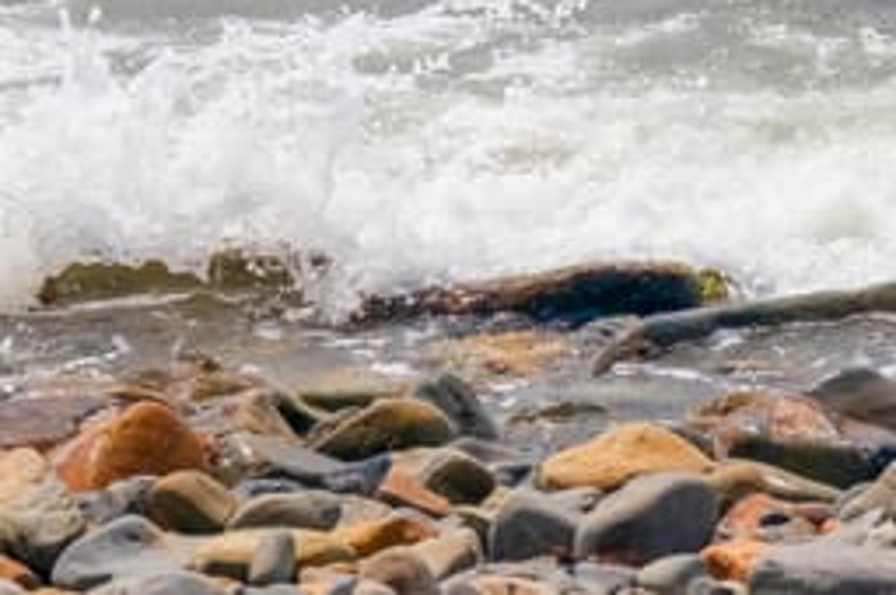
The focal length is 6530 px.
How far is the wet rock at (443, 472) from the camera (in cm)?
1344.5
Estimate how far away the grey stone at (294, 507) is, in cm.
1275.8
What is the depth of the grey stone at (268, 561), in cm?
1164.8
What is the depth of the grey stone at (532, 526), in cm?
1239.8
